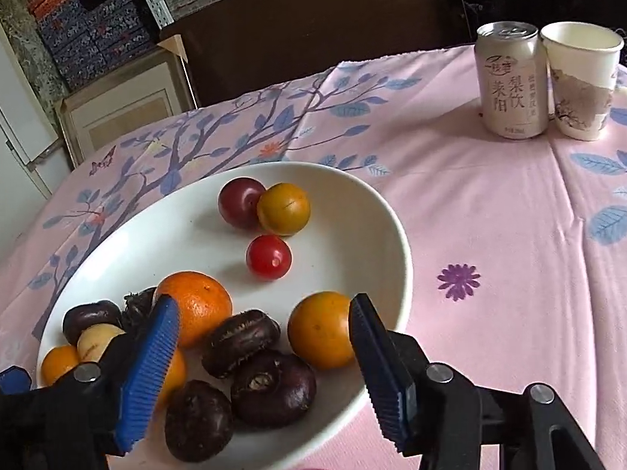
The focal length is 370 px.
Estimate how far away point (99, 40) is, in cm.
123.3
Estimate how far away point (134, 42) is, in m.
1.21
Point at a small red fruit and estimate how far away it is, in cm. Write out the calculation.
Position in the image: (268, 253)
Edges: (251, 243), (287, 271)
Size in pixels = sqrt((287 - 251)^2 + (271 - 243)^2) = 46 px
Physical size: about 2.9 cm
Depth = focal length * physical size / size in pixels = 370 * 2.9 / 46 = 23.3 cm
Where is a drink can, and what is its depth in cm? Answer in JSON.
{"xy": [510, 55], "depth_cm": 21.4}
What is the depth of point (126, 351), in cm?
8.6
